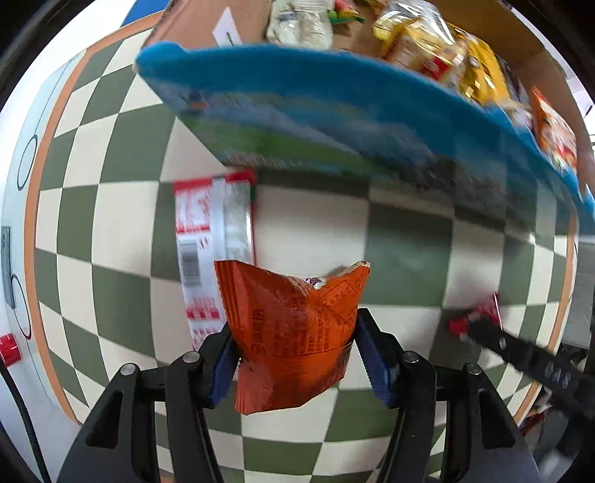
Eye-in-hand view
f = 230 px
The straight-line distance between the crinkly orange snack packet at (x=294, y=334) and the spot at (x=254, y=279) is 1 in.
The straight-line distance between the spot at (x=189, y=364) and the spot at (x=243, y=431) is 6 in.
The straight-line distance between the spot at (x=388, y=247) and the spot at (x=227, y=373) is 5 in.
